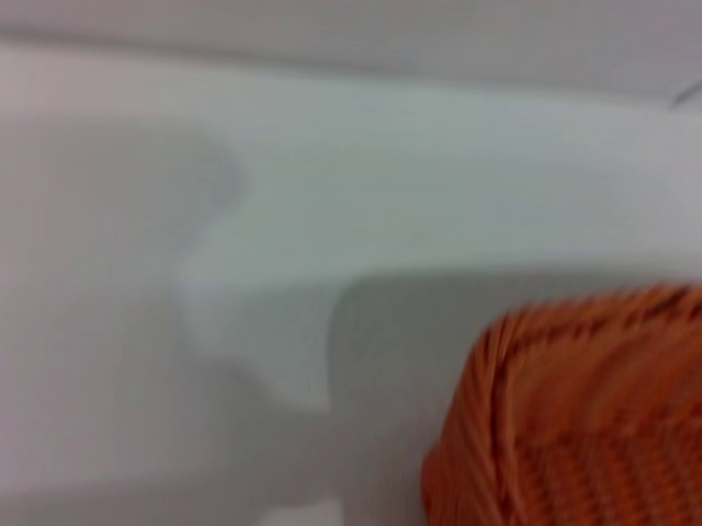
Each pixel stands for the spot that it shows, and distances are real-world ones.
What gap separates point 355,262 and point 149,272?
0.081 m

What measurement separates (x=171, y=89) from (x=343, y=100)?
0.251 ft

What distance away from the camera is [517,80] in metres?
0.341

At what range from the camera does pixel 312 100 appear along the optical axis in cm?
29.9

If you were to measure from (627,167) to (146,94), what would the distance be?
0.785ft

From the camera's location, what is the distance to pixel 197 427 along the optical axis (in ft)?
0.758

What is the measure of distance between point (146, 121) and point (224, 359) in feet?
0.329

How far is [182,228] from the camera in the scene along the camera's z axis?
0.254 m

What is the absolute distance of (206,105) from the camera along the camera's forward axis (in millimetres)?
277

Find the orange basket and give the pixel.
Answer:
(581,416)

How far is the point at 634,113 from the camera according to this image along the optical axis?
14.24 inches

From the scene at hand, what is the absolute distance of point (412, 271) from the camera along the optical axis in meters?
0.282

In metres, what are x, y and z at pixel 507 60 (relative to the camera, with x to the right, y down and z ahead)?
(0.079, -0.099, 0.326)

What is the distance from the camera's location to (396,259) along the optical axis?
0.281m

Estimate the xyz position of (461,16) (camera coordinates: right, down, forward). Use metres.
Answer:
(0.051, -0.108, 0.290)
